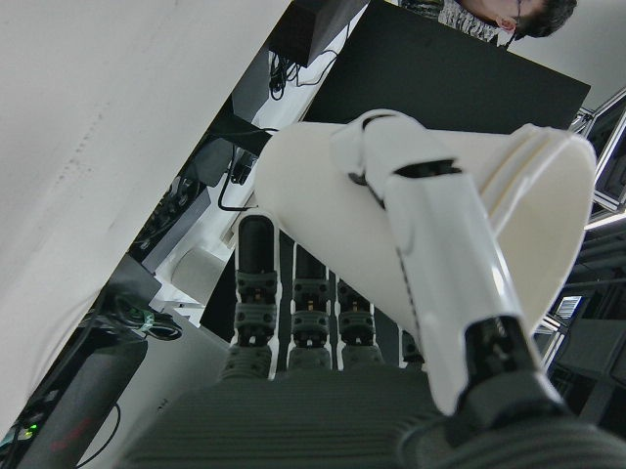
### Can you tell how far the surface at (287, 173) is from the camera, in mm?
It's about 164 mm away.

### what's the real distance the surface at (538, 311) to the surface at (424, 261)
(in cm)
Estimated: 7.8 cm.

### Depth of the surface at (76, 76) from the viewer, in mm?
I'd say 268 mm.

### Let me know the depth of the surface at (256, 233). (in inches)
Roughly 6.9 in.

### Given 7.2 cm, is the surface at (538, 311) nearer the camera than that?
No.

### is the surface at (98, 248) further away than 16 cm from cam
Yes.

